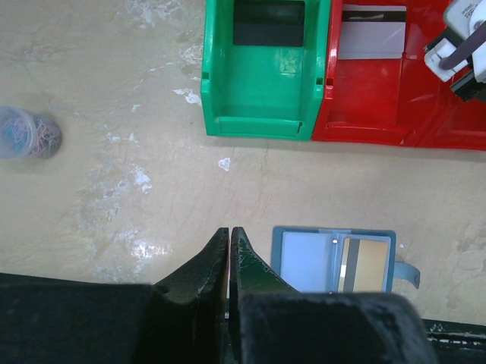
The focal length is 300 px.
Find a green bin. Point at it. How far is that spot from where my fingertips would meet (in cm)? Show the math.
Where the fingertips would meet: at (230, 234), depth ~ 14.8 cm
Green bin: at (266, 47), depth ~ 35.9 cm
Ahead = object depth - fingertip depth = 35.9 - 14.8 = 21.1 cm
Right of the fingertips ~ 3.2 cm
Down from the fingertips ~ -19.2 cm
Straight-line distance = sqrt(ahead**2 + right**2 + down**2) = sqrt(21.1**2 + 3.2**2 + (-19.2)**2) = 28.7 cm
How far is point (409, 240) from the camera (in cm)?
38.2
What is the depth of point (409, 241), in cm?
38.2
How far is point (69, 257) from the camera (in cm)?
39.4
